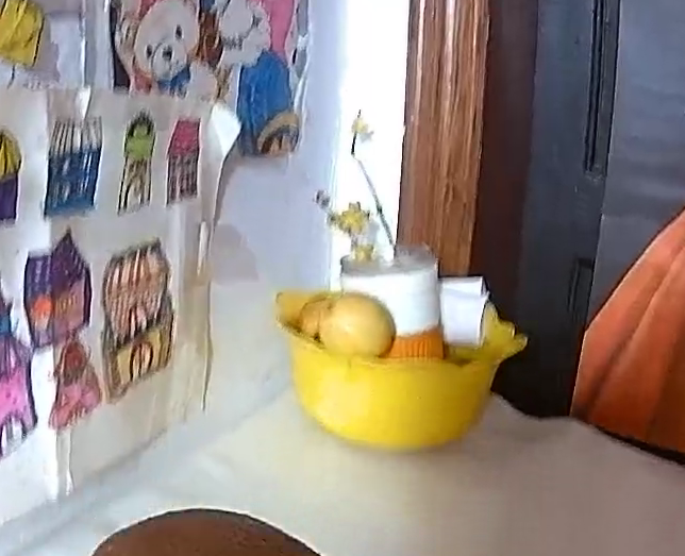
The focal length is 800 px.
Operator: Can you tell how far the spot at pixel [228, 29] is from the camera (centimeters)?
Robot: 59.8
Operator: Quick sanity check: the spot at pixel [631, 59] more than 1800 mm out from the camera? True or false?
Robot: false
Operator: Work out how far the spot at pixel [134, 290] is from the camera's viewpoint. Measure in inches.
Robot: 21.1
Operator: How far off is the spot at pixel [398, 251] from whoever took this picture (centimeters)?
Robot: 68.3
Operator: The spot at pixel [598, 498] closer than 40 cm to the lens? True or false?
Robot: false
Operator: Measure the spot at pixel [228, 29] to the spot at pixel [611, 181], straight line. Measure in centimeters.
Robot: 51.5
